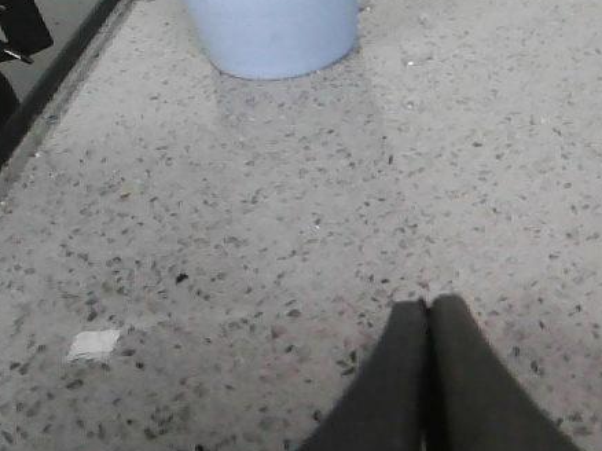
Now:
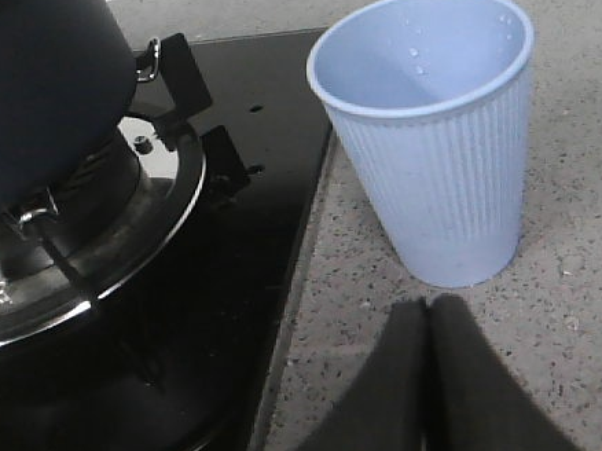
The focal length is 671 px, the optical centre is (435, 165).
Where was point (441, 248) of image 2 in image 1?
[248, 3]
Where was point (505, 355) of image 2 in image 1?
[325, 133]
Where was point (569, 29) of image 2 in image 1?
out of view
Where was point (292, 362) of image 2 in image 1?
[41, 152]
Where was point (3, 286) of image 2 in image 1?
out of view
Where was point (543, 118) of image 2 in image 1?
out of view
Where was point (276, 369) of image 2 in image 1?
[19, 159]
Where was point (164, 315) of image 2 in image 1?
out of view
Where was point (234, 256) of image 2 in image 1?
out of view
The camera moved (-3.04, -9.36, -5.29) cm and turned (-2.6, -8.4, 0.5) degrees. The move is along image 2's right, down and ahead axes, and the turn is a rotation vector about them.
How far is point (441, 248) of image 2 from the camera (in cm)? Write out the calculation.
Match in image 1: (248, 3)
Lens distortion: small
Corrected for the turn = (248, 3) rotated by (2.6, 8.4, -0.5) degrees = (348, -23)
Shift in y = -23 - 248 = -271 px
Pixels from centre = -23 - 165 = -188 px
Depth = (focal length * move down - pixels from centre * move ahead) / shift = (671 * (-9.36) - (-188) * (-5.29)) / (-271) = (-6280.56 - 994.52) / (-271) = -7275.08 / (-271) = 26.8 cm
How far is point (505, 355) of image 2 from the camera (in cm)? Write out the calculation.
Match in image 1: (325, 133)
Lens distortion: small
Corrected for the turn = (325, 133) rotated by (2.6, 8.4, -0.5) degrees = (424, 103)
Shift in y = 103 - 355 = -252 px
Pixels from centre = 103 - 165 = -62 px
Depth = (focal length * move down - pixels from centre * move ahead) / shift = (671 * (-9.36) - (-62) * (-5.29)) / (-252) = (-6280.56 - 327.98) / (-252) = -6608.54 / (-252) = 26.2 cm
